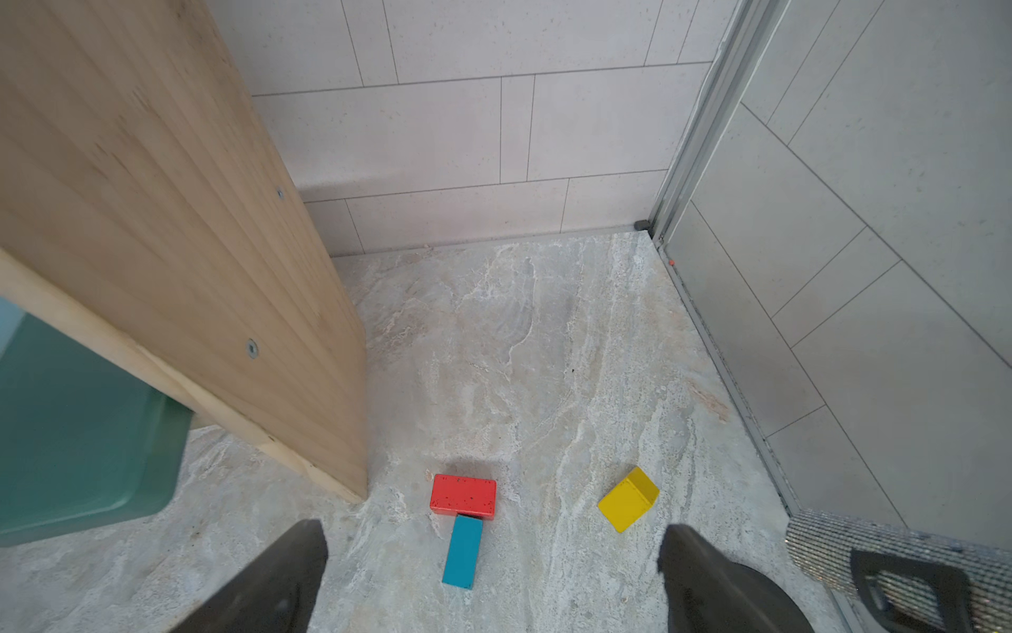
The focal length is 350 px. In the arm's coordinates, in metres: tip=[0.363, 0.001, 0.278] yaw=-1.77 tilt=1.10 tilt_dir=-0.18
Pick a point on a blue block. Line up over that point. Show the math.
Blue block: at (461, 557)
Where the gripper would land: (505, 587)
Offset right in the image ≈ -0.037 m
Offset up in the image ≈ 0.019 m
Image right, in the arm's axes = (cos(yaw), sin(yaw)) = (cos(-1.77), sin(-1.77)) = (-0.198, -0.980)
Image up, in the arm's axes = (-sin(yaw), cos(yaw)) = (0.980, -0.198)
Move = offset right · image right + offset up · image up = -0.037 · (-0.198, -0.980) + 0.019 · (0.980, -0.198) = (0.026, 0.032) m
New position = tip + move = (0.363, 0.001) + (0.026, 0.032) = (0.389, 0.033) m
Distance to move = √(0.026² + 0.032²) = 0.041 m
Lined up before the move (within 0.02 m)? 0.041 ≥ 0.02, so no
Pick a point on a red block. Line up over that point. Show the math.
Red block: at (461, 495)
Where the gripper would land: (505, 587)
Offset right in the image ≈ -0.038 m
Offset up in the image ≈ 0.064 m
Image right, in the arm's axes = (cos(yaw), sin(yaw)) = (cos(-1.77), sin(-1.77)) = (-0.198, -0.980)
Image up, in the arm's axes = (-sin(yaw), cos(yaw)) = (0.980, -0.198)
Move = offset right · image right + offset up · image up = -0.038 · (-0.198, -0.980) + 0.064 · (0.980, -0.198) = (0.070, 0.025) m
New position = tip + move = (0.363, 0.001) + (0.070, 0.025) = (0.433, 0.026) m
Distance to move = √(0.070² + 0.025²) = 0.074 m
Lined up before the move (within 0.02 m)? 0.074 ≥ 0.02, so no
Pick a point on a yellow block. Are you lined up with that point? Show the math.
Yellow block: at (630, 499)
Where the gripper would land: (505, 587)
Offset right in the image ≈ 0.116 m
Offset up in the image ≈ 0.062 m
Image right, in the arm's axes = (cos(yaw), sin(yaw)) = (cos(-1.77), sin(-1.77)) = (-0.198, -0.980)
Image up, in the arm's axes = (-sin(yaw), cos(yaw)) = (0.980, -0.198)
Move = offset right · image right + offset up · image up = 0.116 · (-0.198, -0.980) + 0.062 · (0.980, -0.198) = (0.038, -0.126) m
New position = tip + move = (0.363, 0.001) + (0.038, -0.126) = (0.401, -0.125) m
Distance to move = √(0.038² + (-0.126)²) = 0.132 m
Lined up (within 0.02 m)? 0.132 ≥ 0.02, so no
